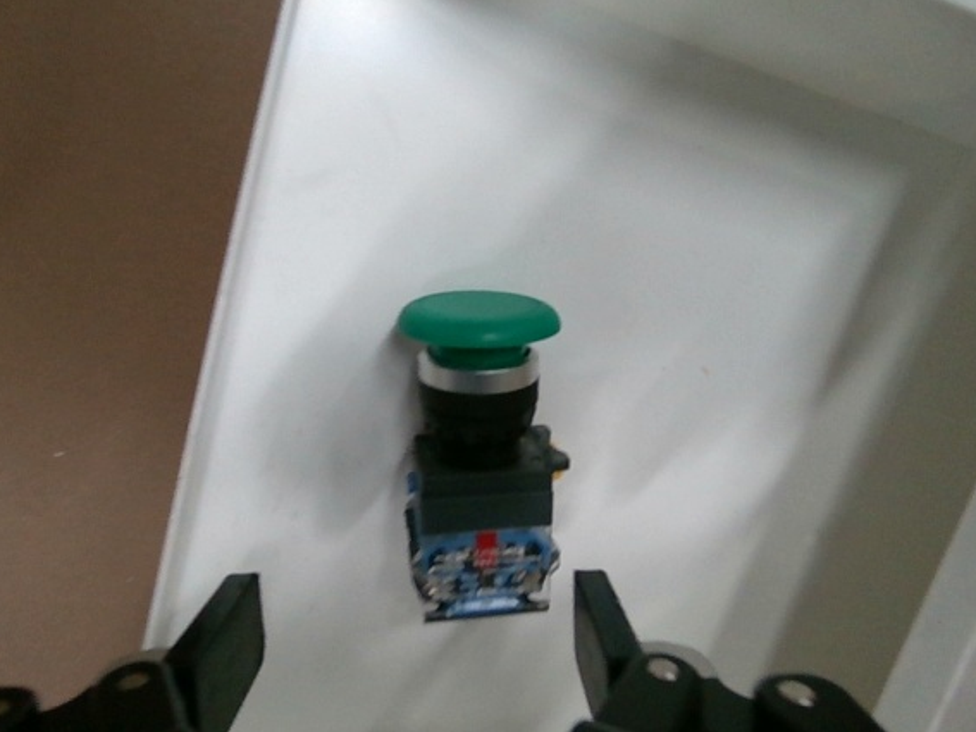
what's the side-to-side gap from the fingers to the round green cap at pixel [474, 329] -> 1.5 cm right
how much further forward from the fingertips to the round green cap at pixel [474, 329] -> 2.9 cm
